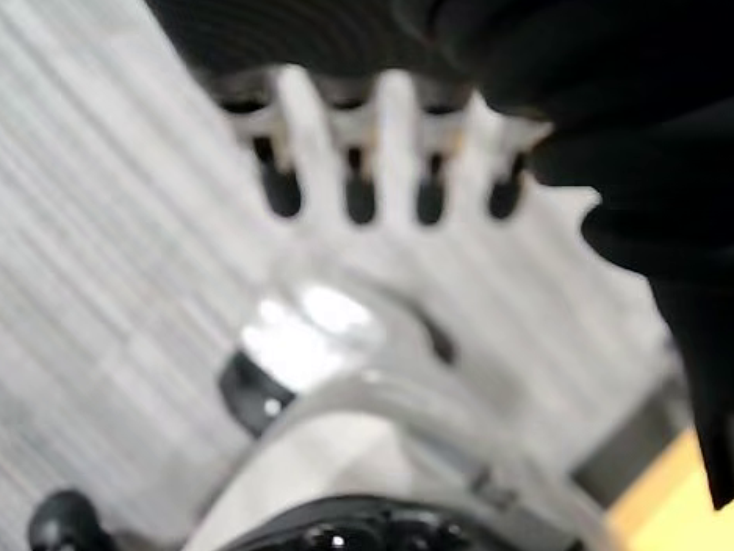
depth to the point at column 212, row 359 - 54.5 centimetres
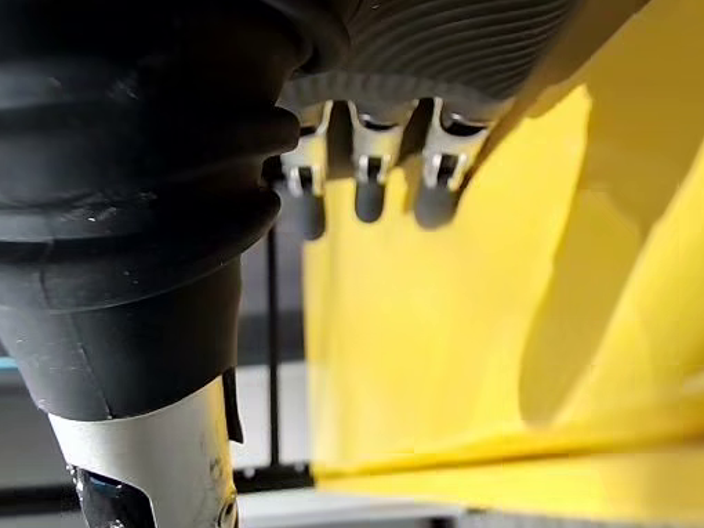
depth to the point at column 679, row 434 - 6.9 centimetres
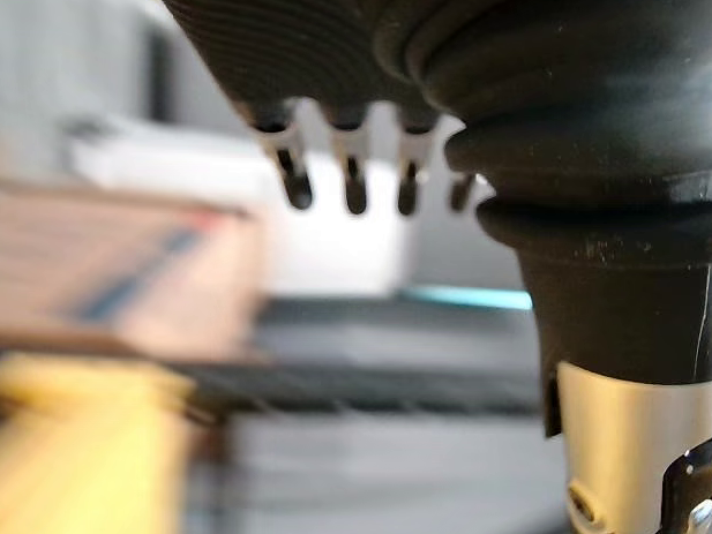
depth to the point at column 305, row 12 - 7.8 centimetres
